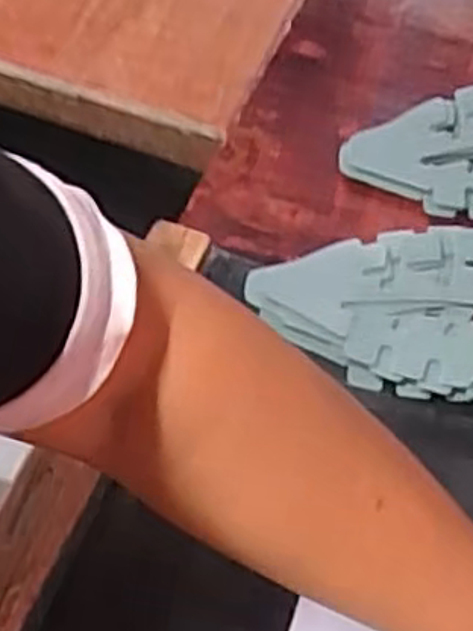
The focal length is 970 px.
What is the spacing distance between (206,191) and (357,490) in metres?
0.293

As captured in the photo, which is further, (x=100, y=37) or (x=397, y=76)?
(x=100, y=37)

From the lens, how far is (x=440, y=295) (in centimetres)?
54.0

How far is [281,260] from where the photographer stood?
1.823ft

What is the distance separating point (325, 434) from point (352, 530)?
0.036 metres

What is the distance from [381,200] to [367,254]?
4.7 cm

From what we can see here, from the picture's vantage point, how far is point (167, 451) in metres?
0.334

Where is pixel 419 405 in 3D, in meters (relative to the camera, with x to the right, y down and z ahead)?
(0.095, 0.047, 0.498)

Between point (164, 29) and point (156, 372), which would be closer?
point (156, 372)

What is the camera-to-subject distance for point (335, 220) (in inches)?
22.68

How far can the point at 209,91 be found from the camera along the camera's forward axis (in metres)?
0.948

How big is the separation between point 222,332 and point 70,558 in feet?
0.545

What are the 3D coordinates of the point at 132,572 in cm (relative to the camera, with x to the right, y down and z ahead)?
(-4.8, 11.9, 44.0)

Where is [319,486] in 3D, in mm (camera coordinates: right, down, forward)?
(29, 60, 338)

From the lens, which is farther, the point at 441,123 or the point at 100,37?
the point at 100,37

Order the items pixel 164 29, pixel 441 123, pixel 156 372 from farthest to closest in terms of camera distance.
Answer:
1. pixel 164 29
2. pixel 441 123
3. pixel 156 372

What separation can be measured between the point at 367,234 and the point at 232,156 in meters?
0.102

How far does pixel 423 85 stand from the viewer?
2.137ft

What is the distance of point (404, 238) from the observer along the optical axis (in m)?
0.573

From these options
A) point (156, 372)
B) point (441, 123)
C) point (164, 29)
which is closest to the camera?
point (156, 372)

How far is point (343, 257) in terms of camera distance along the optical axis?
55.7 centimetres

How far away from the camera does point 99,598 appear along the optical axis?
0.441 meters

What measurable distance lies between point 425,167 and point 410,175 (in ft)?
0.035
